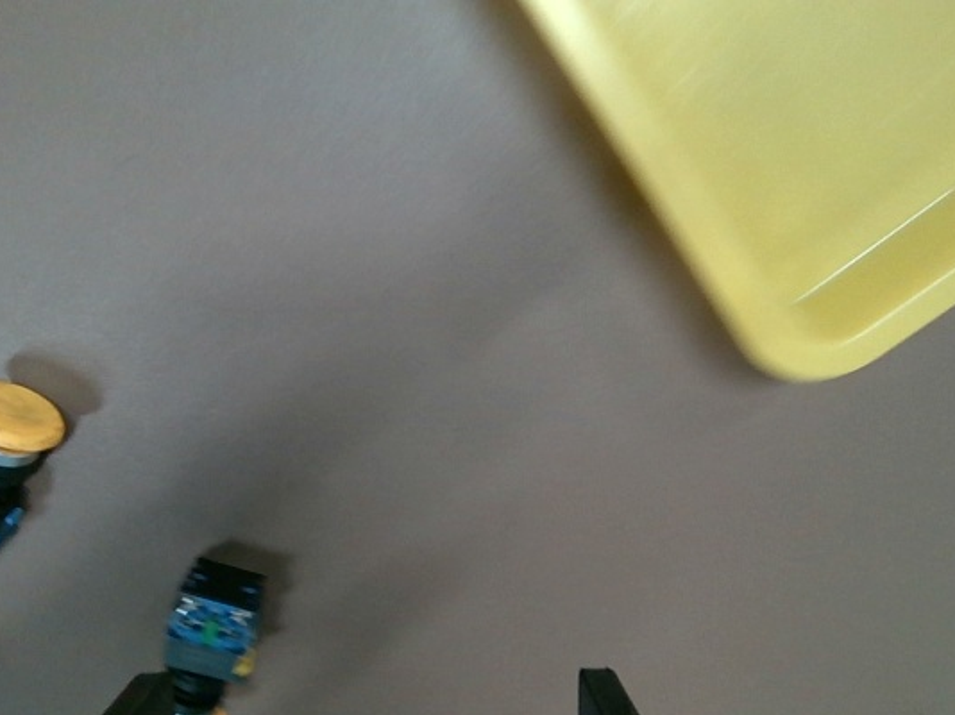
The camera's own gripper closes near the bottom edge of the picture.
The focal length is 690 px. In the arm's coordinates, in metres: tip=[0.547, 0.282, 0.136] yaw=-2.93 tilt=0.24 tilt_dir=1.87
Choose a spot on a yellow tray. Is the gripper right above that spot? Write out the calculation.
Yellow tray: at (805, 138)
Going straight down, the gripper lands at: (386, 456)
Error right in the picture ≈ 0.162 m
Error up in the picture ≈ 0.126 m
Picture right, in the arm's axes = (cos(yaw), sin(yaw)) = (cos(-2.93), sin(-2.93)) = (-0.978, -0.210)
Picture up, in the arm's axes = (-sin(yaw), cos(yaw)) = (0.210, -0.978)
Move = error right * picture right + error up * picture up = 0.162 * (-0.978, -0.210) + 0.126 * (0.210, -0.978) = (-0.132, -0.157) m
Goal = tip + move = (0.547, 0.282) + (-0.132, -0.157) = (0.415, 0.125) m
Distance to move = sqrt((-0.132)^2 + (-0.157)^2) = 0.205 m
Lined up (within 0.02 m)? 0.205 >= 0.02, so no
